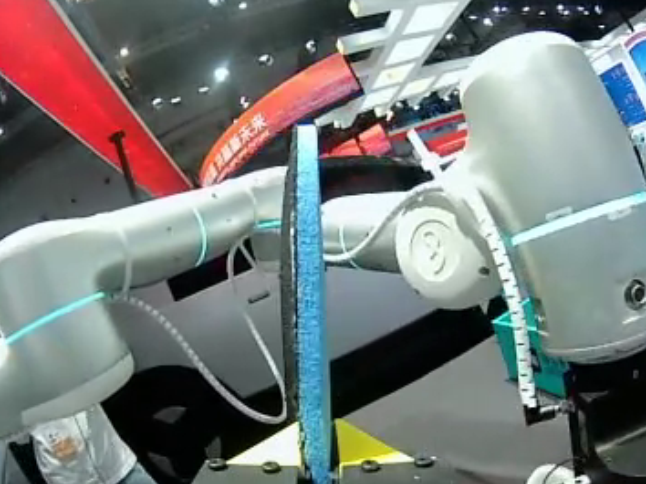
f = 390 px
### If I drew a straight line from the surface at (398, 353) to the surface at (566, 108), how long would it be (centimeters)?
265.7 cm

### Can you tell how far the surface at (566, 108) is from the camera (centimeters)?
16.5 cm

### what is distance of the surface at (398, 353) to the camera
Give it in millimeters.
2645 mm

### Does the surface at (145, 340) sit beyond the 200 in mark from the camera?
no

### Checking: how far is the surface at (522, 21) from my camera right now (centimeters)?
643.3 cm

